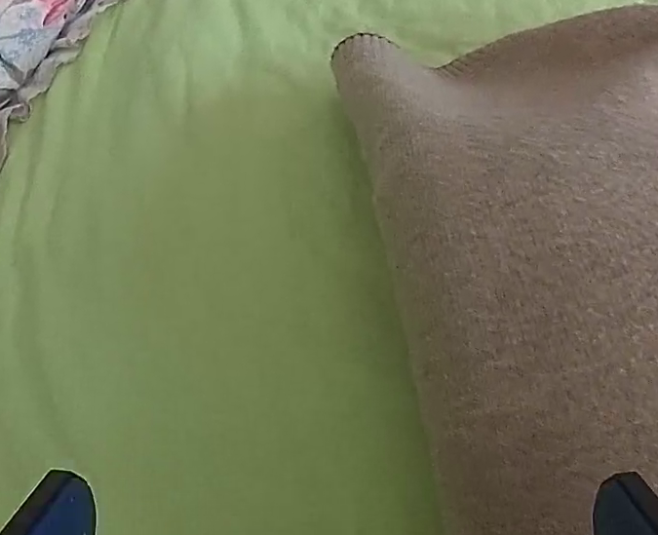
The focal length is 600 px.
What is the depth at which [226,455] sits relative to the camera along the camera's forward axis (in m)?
0.219

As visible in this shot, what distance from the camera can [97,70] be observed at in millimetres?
407

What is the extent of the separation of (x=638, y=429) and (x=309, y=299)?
151 mm

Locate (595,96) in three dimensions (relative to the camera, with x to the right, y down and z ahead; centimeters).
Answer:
(10.1, -6.7, 20.8)

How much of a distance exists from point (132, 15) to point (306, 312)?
0.321 meters

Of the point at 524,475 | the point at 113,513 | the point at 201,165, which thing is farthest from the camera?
the point at 201,165

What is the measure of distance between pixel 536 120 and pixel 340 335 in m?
0.113

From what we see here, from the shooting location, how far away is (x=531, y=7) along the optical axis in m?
0.340

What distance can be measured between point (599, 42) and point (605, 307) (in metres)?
0.151

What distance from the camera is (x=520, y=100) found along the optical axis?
22.9 cm

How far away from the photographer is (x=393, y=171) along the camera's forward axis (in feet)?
0.685

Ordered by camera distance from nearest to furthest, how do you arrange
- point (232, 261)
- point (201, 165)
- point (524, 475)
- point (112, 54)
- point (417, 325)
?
point (524, 475)
point (417, 325)
point (232, 261)
point (201, 165)
point (112, 54)

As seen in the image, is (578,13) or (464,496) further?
(578,13)

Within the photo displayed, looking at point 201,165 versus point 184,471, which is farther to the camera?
point 201,165

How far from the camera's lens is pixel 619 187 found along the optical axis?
0.568ft

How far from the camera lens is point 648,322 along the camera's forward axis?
0.148 meters

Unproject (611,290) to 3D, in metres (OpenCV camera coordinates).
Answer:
(0.079, 0.006, 0.155)

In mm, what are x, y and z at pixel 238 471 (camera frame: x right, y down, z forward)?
(-34, 76, 214)

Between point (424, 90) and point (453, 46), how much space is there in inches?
4.35

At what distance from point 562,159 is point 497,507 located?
111 mm

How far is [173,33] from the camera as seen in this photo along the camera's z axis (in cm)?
40.3

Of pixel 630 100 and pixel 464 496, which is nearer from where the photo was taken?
pixel 464 496

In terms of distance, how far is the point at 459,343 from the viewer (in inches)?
6.40
